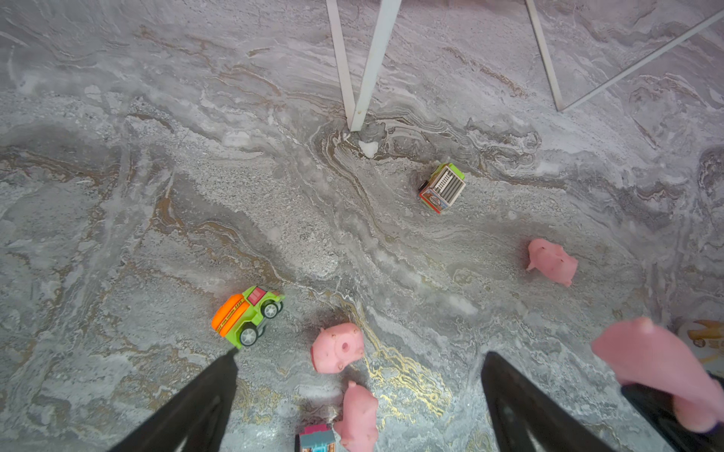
<question>The gripper must shift which way to line up with the orange-green truck at <247, 317>, left or right?</question>
<answer>left</answer>
<question>If the gripper moves 5 cm in the direction it points, is it still short of the orange-green truck at <247, 317>, or not?</question>
<answer>Yes</answer>
